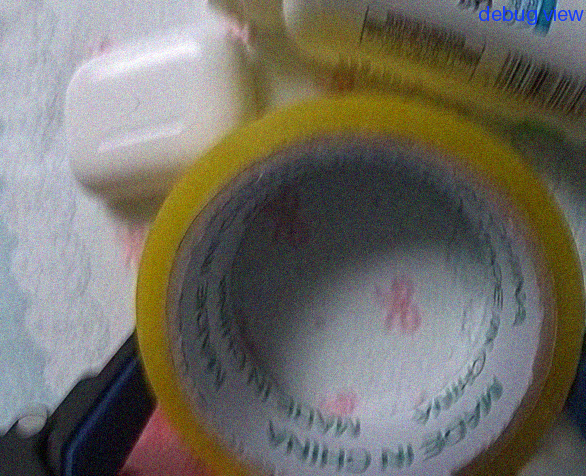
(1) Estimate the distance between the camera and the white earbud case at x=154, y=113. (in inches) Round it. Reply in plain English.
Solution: Roughly 4 inches.
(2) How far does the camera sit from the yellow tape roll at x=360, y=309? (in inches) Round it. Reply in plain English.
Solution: It's about 5 inches away.
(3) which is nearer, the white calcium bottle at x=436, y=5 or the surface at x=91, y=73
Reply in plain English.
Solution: The white calcium bottle at x=436, y=5.
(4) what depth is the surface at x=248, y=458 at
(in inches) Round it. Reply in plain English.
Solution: It's 3 inches away.
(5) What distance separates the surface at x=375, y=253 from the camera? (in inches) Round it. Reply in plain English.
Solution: Depth: 5 inches.
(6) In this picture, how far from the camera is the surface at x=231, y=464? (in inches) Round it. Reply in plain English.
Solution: Depth: 3 inches.
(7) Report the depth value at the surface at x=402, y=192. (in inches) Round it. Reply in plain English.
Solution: 5 inches, roughly.
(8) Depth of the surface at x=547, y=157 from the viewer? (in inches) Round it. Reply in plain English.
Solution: The surface at x=547, y=157 sits about 4 inches away.
